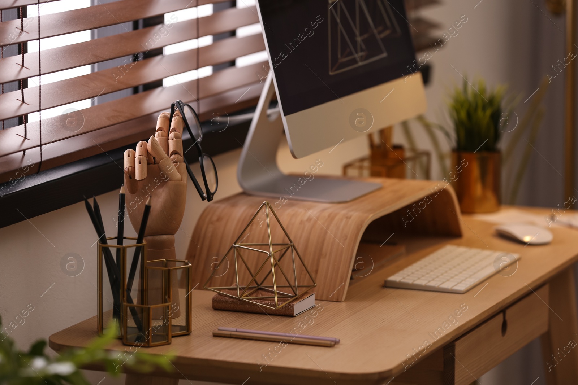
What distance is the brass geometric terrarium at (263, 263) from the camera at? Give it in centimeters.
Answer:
135
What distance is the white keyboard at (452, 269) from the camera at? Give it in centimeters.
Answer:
154
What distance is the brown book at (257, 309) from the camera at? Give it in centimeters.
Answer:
137
